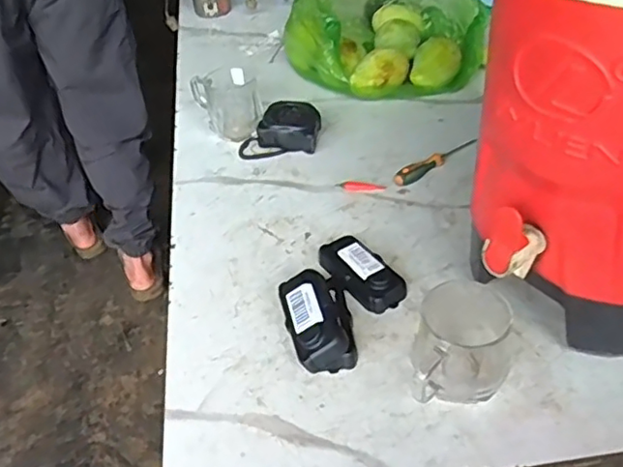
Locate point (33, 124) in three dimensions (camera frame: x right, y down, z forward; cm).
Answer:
(-60.9, -23.9, 131.5)

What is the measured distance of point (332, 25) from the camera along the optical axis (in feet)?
3.18

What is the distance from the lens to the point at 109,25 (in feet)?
3.84

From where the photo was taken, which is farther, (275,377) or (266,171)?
(266,171)

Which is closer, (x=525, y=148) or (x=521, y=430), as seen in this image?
(x=525, y=148)

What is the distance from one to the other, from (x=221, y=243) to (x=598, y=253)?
410mm

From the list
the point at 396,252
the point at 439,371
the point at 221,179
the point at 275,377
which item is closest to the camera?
the point at 439,371

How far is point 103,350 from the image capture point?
53.75 inches

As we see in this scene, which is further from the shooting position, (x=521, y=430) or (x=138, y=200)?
(x=138, y=200)

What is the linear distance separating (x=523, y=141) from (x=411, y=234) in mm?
258

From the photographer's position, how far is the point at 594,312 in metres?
0.53

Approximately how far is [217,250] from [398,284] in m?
0.22

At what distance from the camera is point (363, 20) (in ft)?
3.81

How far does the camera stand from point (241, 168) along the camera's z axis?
2.770 feet

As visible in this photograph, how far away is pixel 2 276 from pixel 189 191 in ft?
3.32

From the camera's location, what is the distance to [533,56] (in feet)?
1.42

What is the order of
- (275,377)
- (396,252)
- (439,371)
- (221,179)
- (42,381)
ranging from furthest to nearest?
1. (42,381)
2. (221,179)
3. (396,252)
4. (275,377)
5. (439,371)

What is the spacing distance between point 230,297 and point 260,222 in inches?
4.99

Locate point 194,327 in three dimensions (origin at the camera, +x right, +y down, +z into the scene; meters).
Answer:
(-0.122, 0.098, 0.632)

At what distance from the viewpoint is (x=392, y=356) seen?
593 millimetres

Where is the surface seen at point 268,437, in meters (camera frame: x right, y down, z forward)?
(-0.038, 0.178, 0.533)

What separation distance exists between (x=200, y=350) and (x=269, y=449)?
0.435ft

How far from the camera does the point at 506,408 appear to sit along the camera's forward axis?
1.777 feet
